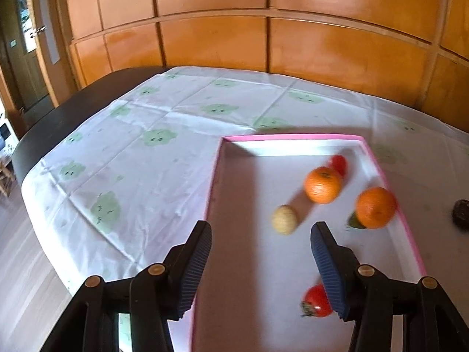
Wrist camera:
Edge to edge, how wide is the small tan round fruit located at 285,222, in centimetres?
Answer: roughly 2.5 cm
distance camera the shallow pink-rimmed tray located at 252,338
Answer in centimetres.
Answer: Estimated at 13.7 cm.
